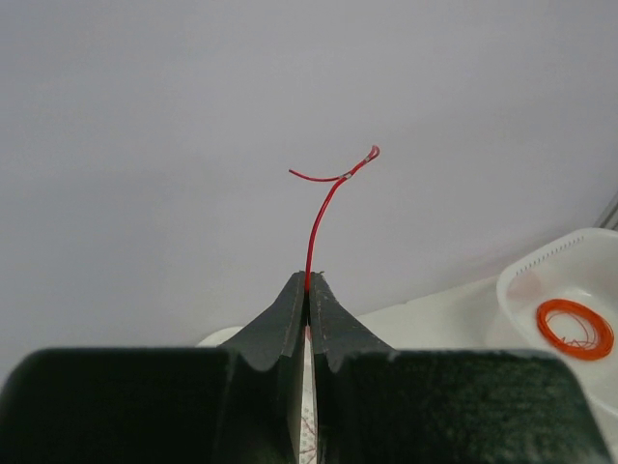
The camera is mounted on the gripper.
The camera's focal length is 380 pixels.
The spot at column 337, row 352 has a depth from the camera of 0.074 m.
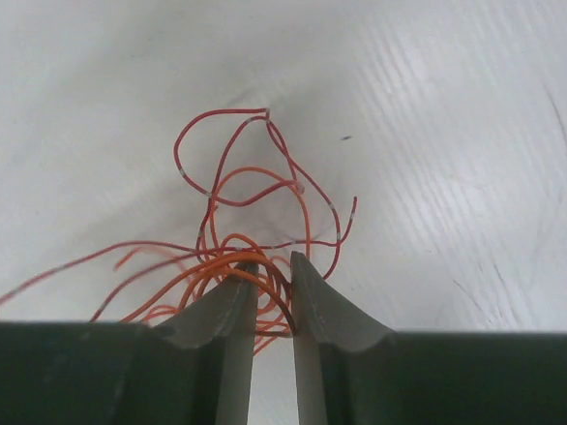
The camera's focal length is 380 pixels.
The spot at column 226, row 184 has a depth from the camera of 0.197 m.
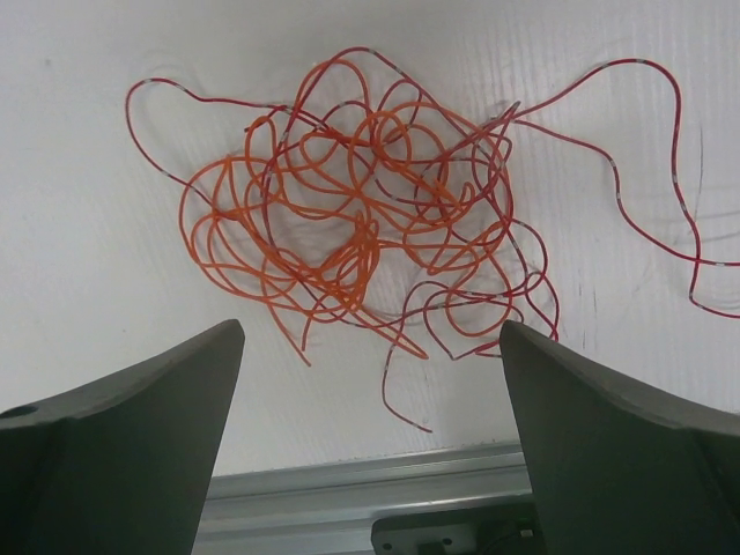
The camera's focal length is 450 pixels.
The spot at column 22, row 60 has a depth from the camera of 0.217 m.
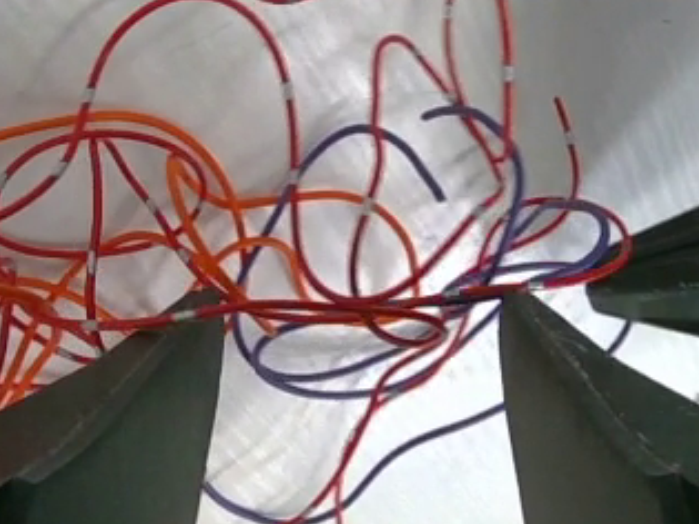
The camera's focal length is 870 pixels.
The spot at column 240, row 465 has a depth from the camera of 0.214 m.
